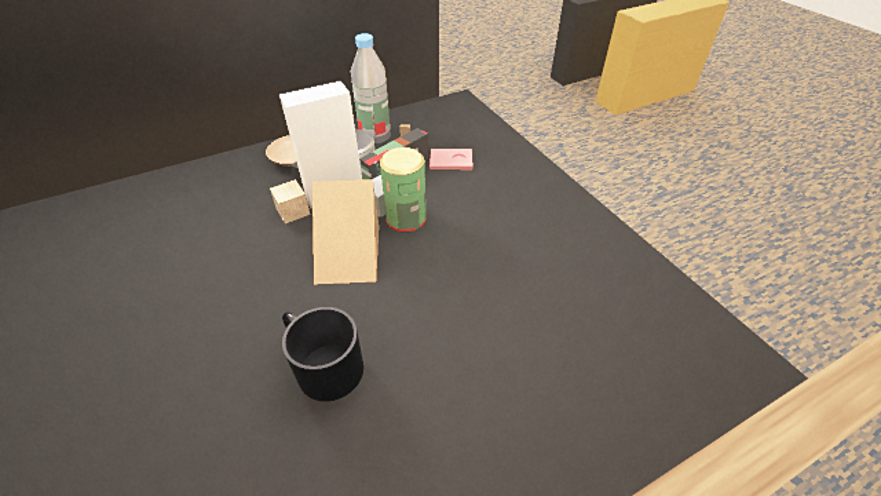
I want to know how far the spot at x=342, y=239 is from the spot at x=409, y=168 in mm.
143 millimeters

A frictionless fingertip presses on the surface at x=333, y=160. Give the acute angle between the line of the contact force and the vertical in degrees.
90°

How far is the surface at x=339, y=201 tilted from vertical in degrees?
51°

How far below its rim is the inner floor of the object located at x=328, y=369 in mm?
73 millimeters

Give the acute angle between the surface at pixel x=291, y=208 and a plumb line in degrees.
0°

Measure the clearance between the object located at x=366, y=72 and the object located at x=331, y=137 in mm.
140 millimeters

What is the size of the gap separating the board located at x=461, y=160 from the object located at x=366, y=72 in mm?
98 millimeters

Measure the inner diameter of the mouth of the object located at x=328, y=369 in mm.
77 millimeters

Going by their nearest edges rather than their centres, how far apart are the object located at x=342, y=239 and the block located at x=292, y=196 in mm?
46 millimeters

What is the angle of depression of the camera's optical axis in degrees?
45°

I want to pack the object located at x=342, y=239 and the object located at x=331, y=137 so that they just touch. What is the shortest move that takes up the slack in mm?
39 millimeters

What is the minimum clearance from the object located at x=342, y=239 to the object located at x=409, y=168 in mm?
14 millimeters

